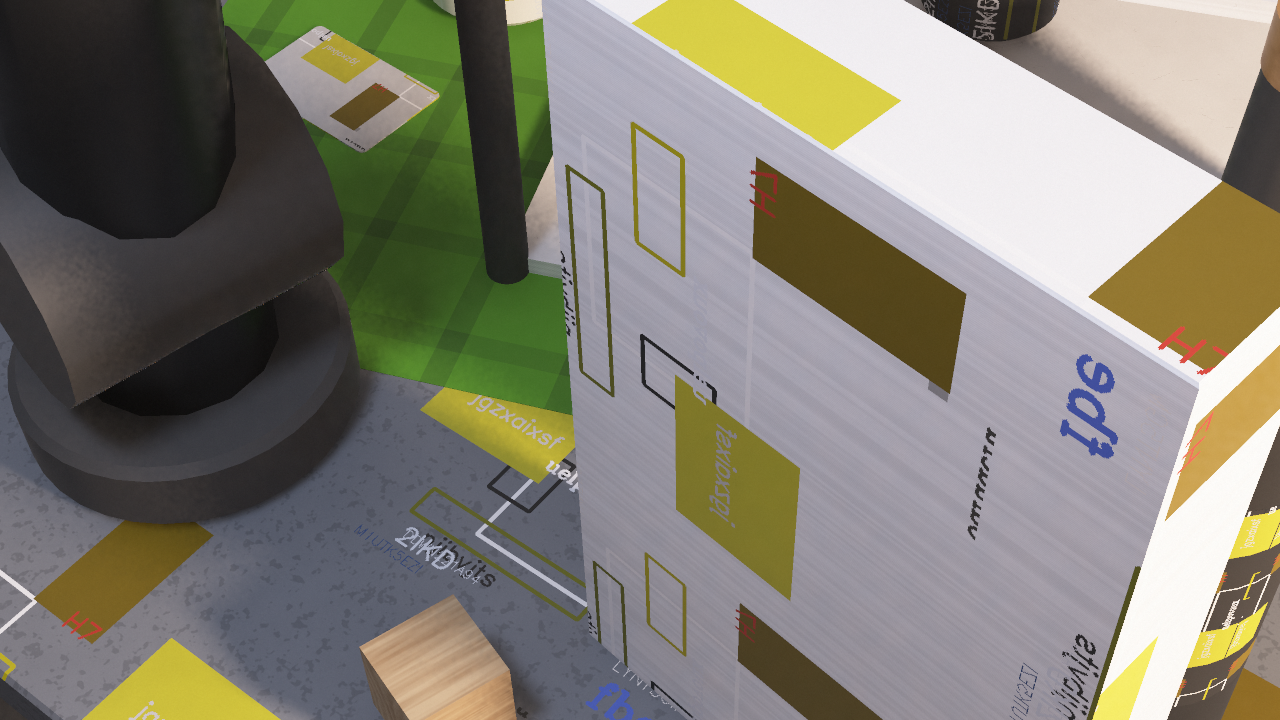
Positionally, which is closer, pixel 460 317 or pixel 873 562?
pixel 873 562

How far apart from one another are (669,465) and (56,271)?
0.743 ft

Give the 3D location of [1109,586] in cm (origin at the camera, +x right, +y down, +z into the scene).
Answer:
(10.8, 5.2, 42.4)

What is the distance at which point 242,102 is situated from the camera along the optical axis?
65.7 centimetres

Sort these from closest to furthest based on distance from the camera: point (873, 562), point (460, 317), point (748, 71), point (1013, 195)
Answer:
point (1013, 195), point (748, 71), point (873, 562), point (460, 317)

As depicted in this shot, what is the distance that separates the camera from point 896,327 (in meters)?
0.429

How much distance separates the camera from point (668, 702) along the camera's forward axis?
0.666 meters

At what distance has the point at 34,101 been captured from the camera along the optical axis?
1.891ft

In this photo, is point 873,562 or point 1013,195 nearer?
point 1013,195

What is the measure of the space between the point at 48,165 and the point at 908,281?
32.0cm

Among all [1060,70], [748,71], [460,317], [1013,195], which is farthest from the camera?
[1060,70]

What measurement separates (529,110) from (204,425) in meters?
0.252

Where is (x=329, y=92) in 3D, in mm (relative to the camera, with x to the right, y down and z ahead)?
(-151, -130, 892)

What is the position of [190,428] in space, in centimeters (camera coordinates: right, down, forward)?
(-17.4, 2.7, 71.1)

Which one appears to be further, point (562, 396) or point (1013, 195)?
point (562, 396)

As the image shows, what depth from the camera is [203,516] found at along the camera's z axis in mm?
719

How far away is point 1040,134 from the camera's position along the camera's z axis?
1.355 feet

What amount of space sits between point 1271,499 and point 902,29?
0.632 ft

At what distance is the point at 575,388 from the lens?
22.71 inches

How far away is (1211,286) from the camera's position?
15.01 inches

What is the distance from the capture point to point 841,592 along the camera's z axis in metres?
0.522

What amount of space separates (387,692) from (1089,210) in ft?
1.096

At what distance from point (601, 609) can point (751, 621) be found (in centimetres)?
10.1
